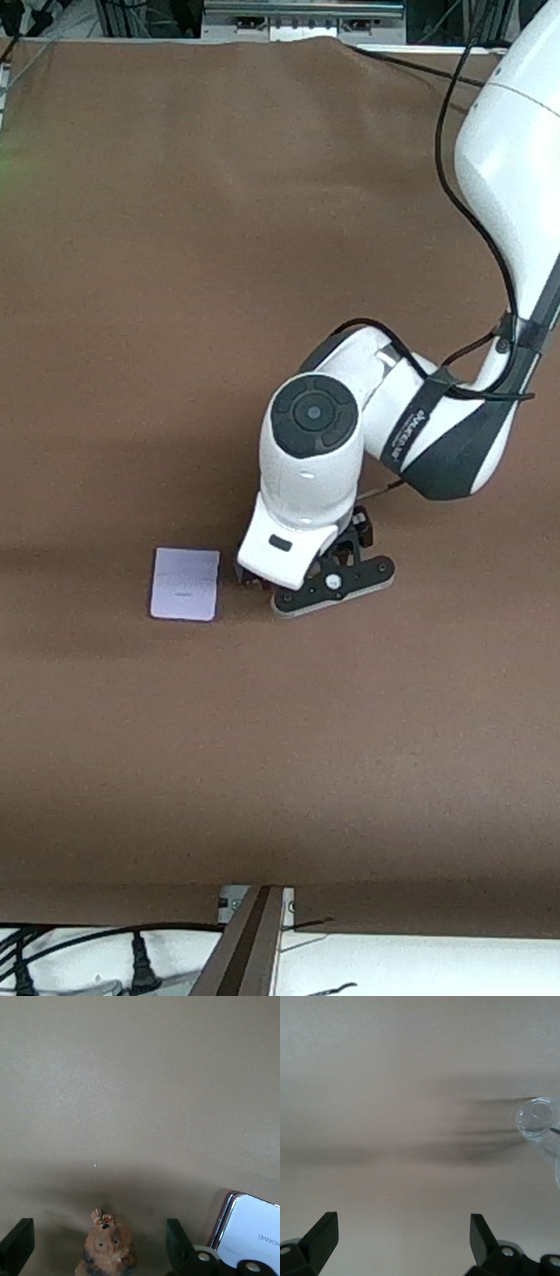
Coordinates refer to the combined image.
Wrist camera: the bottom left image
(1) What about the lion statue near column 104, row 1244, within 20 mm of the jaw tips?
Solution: Nope.
